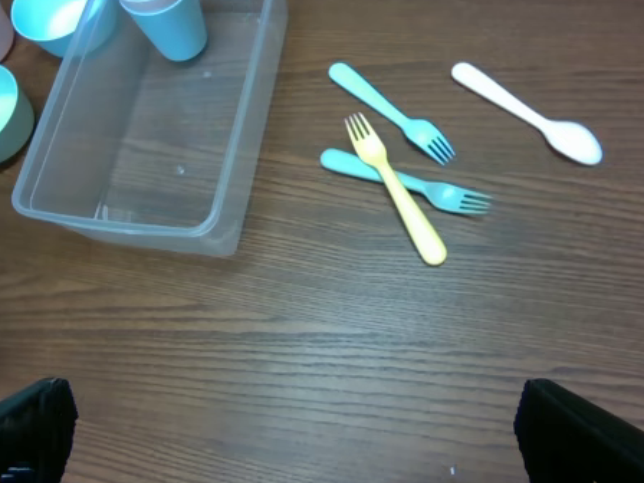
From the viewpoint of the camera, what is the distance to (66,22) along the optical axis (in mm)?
559

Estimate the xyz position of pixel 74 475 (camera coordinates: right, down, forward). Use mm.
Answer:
(-215, 203, 390)

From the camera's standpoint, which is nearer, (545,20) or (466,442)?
(466,442)

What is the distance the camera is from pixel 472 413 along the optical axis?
1.232 ft

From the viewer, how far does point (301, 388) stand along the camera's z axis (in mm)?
394

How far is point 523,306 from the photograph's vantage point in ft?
1.303

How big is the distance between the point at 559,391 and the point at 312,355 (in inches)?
12.90

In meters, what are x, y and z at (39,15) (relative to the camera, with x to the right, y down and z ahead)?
(-0.348, -0.280, 0.543)

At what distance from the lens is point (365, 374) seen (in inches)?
15.47

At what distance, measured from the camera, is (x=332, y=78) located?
0.485m

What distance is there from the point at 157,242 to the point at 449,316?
0.257 m

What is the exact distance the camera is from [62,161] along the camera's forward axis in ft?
1.349

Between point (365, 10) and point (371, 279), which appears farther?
point (365, 10)

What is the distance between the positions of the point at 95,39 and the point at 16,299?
0.893 feet

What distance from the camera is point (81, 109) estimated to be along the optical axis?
1.407 feet

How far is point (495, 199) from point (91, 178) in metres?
0.388

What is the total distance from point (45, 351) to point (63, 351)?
20 millimetres

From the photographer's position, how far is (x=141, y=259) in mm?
448

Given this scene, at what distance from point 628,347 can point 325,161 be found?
0.293m

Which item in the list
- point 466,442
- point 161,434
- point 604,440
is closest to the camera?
point 604,440

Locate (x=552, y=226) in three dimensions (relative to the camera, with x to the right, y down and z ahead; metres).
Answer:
(0.198, -0.013, 0.416)

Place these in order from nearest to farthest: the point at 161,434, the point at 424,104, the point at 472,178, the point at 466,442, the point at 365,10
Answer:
1. the point at 466,442
2. the point at 161,434
3. the point at 472,178
4. the point at 424,104
5. the point at 365,10

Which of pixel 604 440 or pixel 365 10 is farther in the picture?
pixel 365 10
